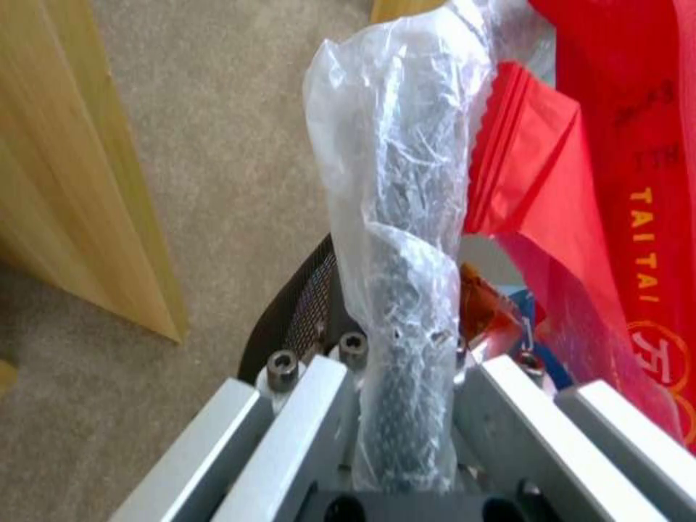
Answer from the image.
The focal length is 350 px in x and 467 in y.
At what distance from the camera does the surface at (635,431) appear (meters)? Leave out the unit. 0.07
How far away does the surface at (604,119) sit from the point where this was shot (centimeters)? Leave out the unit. 12
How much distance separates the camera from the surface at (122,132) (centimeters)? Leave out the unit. 24
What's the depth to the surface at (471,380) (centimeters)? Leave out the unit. 9
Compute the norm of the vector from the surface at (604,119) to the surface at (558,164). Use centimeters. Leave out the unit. 2
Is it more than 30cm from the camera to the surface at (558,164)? no
